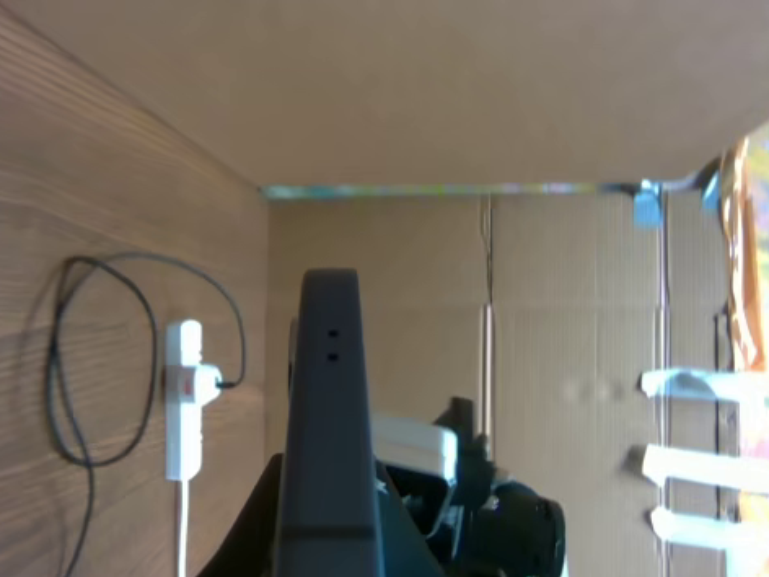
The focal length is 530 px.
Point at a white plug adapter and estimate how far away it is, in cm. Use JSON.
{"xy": [191, 377], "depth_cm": 66.3}
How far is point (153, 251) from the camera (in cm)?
65.2
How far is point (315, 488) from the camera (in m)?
0.070
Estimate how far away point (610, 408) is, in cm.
94.2
